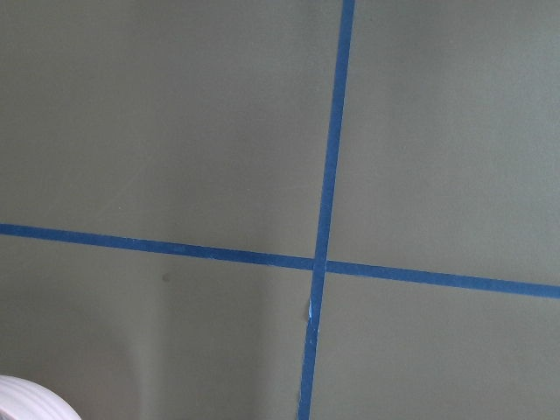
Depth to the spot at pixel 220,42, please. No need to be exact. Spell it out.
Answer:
Thirty-five centimetres.
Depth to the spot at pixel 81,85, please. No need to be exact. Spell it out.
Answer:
Thirty-six centimetres.
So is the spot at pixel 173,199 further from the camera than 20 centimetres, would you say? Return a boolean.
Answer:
True
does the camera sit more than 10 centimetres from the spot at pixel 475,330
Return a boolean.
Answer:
True
